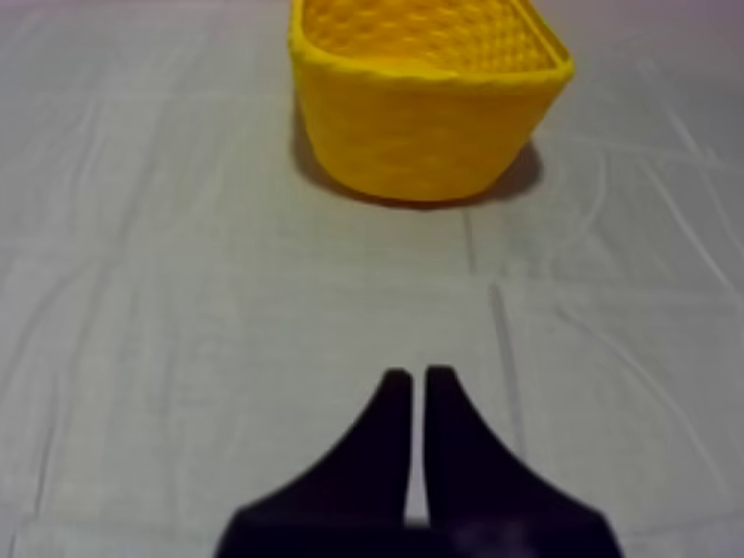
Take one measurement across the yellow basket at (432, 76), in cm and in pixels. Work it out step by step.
Actual size ≈ 14.8 cm
Opposite edges: (300, 100), (551, 100)
Size in pixels = 551 - 300 = 251 px
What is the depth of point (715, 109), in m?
0.574
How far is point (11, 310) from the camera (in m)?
0.260
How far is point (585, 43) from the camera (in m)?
0.603
